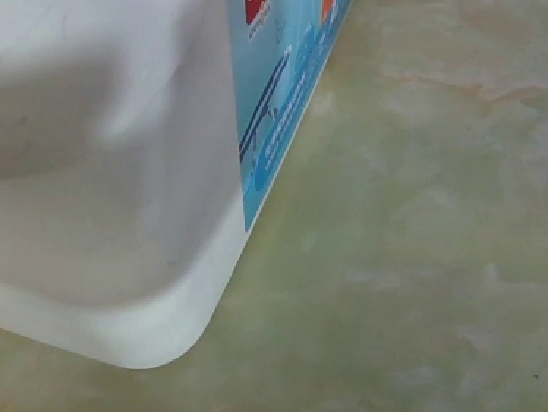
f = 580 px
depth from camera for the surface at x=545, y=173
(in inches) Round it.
8
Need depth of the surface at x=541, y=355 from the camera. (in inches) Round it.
7
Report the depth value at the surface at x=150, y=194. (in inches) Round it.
4
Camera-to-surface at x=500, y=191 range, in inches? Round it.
8
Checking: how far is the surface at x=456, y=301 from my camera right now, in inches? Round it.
7
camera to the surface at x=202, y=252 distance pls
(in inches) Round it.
6
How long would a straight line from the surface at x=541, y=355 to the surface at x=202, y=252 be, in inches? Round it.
4
